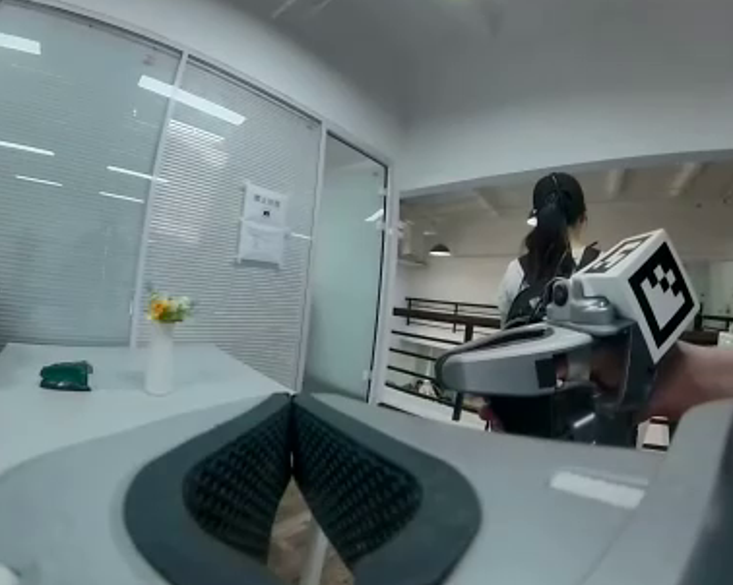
(1) distance from camera to the spot at (392, 161), in m? Number only.
Solution: 2.85
(2) distance from camera to the spot at (280, 53), in m? Number only.
Solution: 1.67
(3) distance from camera to the spot at (47, 109), in m? Number only.
Solution: 0.62
(4) distance from camera to the spot at (439, 97), in m? Number only.
Solution: 2.67
(5) distance from camera to the spot at (303, 277), in m? Number only.
Solution: 2.00
(6) distance from camera to the spot at (198, 258), in m? Number only.
Solution: 1.36
(7) What distance separates the spot at (303, 277) from the spot at (439, 97), in m? Number only.
Solution: 2.35
(8) Please estimate how far the spot at (132, 55) lies from the spot at (392, 161). I need it in m. Number only.
Solution: 2.45
